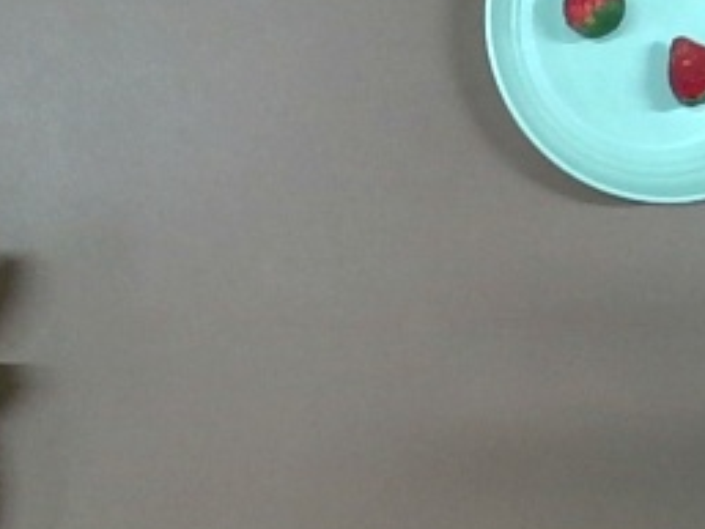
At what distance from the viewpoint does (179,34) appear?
1.948 feet

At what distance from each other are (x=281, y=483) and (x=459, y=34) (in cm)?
27.3

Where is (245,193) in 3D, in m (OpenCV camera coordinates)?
(-0.060, -0.040, 0.599)

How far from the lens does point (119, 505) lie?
0.61 m

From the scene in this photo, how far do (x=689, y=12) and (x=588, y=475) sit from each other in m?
0.26

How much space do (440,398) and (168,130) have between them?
216 millimetres

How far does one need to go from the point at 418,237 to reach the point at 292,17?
140 mm

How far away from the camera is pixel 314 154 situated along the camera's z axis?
598 mm

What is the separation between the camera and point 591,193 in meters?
0.60

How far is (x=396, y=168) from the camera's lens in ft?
1.96

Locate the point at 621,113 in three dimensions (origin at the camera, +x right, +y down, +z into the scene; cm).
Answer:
(14.7, -8.2, 59.1)

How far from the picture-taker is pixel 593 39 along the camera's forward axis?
0.58 m

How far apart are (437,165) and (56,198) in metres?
0.21

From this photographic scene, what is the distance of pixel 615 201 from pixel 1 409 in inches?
14.56

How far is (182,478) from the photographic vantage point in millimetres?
610

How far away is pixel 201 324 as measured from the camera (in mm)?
604

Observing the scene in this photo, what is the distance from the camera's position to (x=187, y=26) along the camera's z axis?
593mm

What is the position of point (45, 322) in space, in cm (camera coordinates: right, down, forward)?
(-17.6, 3.3, 60.4)
